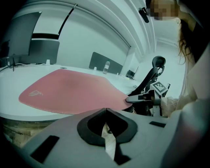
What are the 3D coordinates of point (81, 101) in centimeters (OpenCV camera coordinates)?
(-7.7, 5.8, 14.6)

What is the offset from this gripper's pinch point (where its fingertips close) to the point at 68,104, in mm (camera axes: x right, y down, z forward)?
(-123, 10, 15)

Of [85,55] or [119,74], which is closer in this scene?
[85,55]

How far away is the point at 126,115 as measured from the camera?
2.69 inches

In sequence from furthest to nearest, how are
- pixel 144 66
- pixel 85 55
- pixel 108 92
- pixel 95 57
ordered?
pixel 144 66
pixel 85 55
pixel 95 57
pixel 108 92

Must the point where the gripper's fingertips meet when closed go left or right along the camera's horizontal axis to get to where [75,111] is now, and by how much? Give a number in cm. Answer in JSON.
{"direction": "left", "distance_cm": 9.1}

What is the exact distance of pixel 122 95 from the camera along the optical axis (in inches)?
10.81

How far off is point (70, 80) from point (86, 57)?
0.73 metres

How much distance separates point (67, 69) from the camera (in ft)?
1.25

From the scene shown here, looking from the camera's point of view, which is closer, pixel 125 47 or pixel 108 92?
pixel 108 92

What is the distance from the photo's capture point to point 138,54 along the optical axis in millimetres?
1571

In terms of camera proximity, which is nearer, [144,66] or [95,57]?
[95,57]

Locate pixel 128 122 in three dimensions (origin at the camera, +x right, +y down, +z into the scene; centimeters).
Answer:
(2.9, 5.0, 5.1)

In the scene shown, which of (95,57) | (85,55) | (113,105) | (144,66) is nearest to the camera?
(113,105)

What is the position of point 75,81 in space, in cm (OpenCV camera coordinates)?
(-16.4, -1.4, 24.5)

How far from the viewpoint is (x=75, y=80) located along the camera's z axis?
25.2cm

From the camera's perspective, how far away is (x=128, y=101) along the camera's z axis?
0.643 feet

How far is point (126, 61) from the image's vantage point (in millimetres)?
1479

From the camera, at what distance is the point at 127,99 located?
205 millimetres

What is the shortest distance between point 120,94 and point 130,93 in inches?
7.67

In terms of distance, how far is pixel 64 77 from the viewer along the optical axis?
0.23 meters

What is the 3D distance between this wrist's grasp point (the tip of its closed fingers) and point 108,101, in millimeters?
74

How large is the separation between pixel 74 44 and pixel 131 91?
988 mm

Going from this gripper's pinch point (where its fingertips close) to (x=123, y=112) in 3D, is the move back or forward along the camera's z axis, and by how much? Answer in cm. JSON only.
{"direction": "back", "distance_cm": 2.9}

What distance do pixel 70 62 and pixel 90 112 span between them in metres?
0.89

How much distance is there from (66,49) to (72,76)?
2.145 feet

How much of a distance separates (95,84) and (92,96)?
0.405ft
